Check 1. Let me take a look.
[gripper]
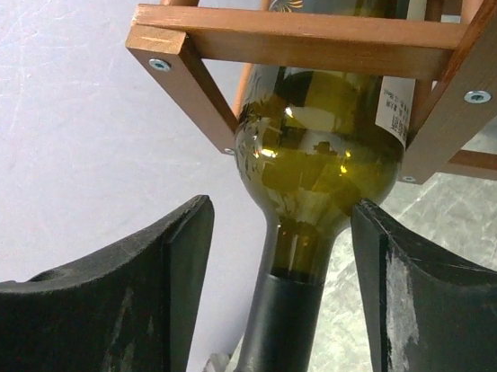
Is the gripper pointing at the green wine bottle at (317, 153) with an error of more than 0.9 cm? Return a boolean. True
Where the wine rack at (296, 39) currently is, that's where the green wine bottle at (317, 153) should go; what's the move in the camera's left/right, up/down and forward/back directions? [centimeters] left 0.8, up 3.5 and back 2.6
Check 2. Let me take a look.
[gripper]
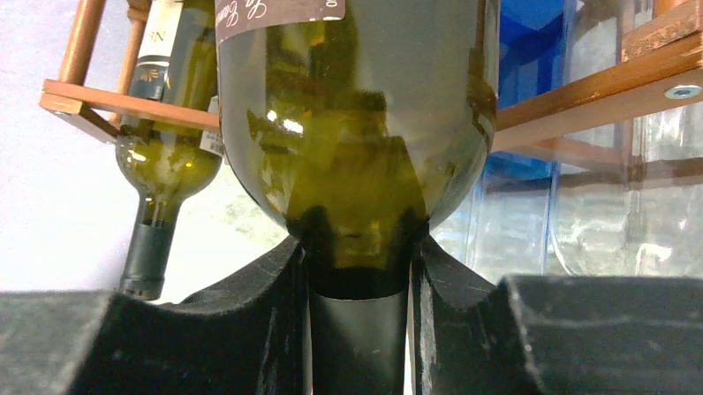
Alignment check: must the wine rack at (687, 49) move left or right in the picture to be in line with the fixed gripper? left
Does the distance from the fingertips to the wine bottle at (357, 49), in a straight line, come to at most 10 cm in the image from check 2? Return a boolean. True
